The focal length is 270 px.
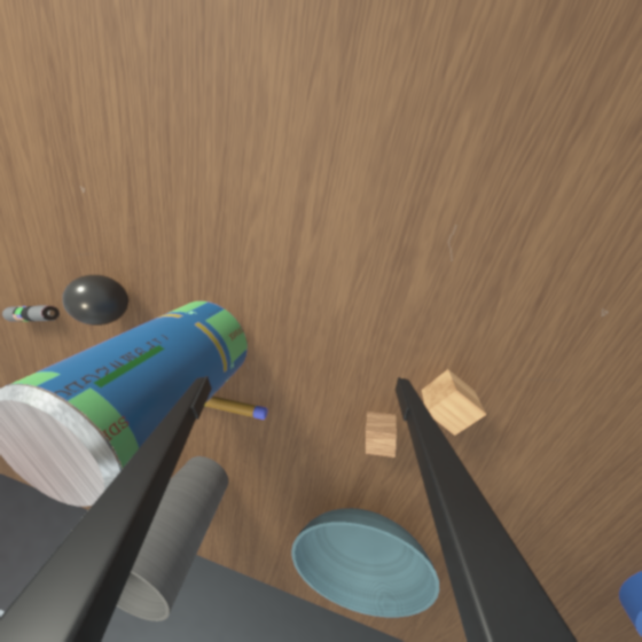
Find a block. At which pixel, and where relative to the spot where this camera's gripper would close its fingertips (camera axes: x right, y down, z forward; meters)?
(381, 435), offset (0.053, 0.051, 0.058)

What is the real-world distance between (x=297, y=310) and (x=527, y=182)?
153 mm

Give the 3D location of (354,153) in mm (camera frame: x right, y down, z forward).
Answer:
(19, -96, 155)

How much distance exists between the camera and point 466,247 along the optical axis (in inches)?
6.29

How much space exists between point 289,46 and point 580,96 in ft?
0.478

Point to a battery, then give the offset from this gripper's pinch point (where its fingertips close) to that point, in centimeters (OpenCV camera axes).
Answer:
[31, 313], offset (-25.0, -3.8, 10.5)

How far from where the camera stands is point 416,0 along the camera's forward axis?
12.7 centimetres

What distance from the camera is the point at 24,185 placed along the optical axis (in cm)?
21.2

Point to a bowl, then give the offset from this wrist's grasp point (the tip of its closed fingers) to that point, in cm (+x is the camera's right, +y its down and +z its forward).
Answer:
(366, 563), offset (5.6, 21.8, 14.1)

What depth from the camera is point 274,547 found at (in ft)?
1.031

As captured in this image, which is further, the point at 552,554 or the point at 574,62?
the point at 552,554

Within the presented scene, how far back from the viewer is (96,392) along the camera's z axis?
0.113 m

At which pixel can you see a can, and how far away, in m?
(112, 399), 0.115 m

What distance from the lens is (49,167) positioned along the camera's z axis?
20.2 cm

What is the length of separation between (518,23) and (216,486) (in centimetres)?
38.3

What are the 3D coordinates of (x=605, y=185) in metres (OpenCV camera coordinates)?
(0.143, -0.068, 0.136)

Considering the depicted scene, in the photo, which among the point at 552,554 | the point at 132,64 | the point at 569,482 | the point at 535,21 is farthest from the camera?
the point at 552,554

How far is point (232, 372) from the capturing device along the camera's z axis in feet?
0.657

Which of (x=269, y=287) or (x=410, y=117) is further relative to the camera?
(x=269, y=287)

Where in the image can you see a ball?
[95,299]

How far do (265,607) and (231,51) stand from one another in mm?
2395

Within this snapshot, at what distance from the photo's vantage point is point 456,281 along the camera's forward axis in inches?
6.60

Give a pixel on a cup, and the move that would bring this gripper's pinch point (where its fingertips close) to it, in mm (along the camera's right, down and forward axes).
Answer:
(174, 539), offset (-106, 141, 76)
